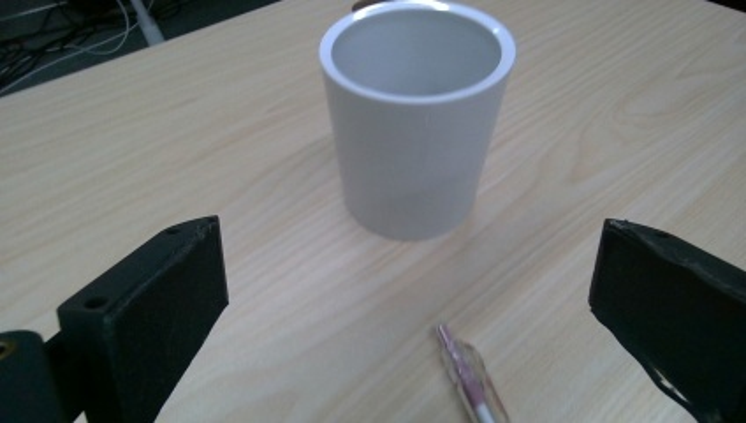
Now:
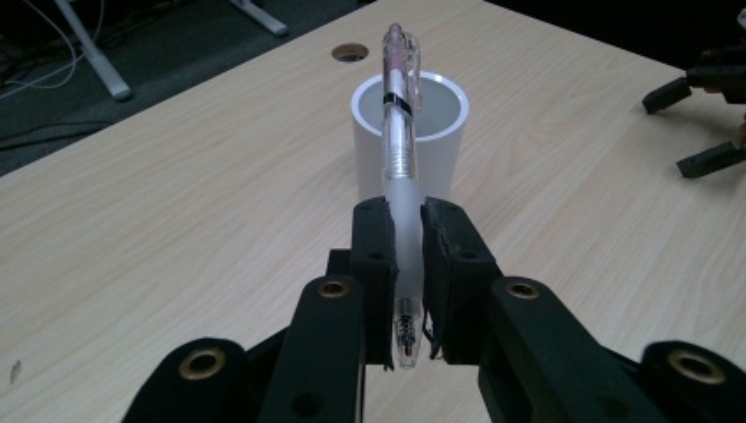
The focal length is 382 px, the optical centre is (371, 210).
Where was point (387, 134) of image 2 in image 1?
moved
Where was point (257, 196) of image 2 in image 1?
[207, 176]
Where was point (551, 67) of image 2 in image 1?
[649, 37]
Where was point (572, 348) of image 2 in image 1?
on the gripper
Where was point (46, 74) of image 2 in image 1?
[101, 41]
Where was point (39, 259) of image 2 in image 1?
out of view
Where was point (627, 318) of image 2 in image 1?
out of view
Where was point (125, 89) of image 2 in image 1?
hidden
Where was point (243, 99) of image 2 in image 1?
[229, 54]
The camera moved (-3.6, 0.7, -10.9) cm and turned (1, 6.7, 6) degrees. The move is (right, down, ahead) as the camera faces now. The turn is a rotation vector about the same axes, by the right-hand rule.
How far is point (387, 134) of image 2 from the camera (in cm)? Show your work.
Same point in image 1: it moved, so can't triangulate
Estimated depth ≈ 12.9 cm
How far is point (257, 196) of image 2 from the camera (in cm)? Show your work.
Same point in image 1: (207, 176)
Lens distortion: small
Corrected for the turn = (207, 176) rotated by (-1, -6.7, -6) degrees = (149, 202)
Disparity in x = 149 − 257 = -108 px
Pixels from centre = 149 − 371 = -222 px
Depth = (focal length × move right − pixels from centre × move ahead) ÷ disparity = (382 × (-3.6) − (-222) × (-10.9)) ÷ (-108) = (-1375.2 − 2419.8) ÷ (-108) = -3795 ÷ (-108) = 35.1 cm
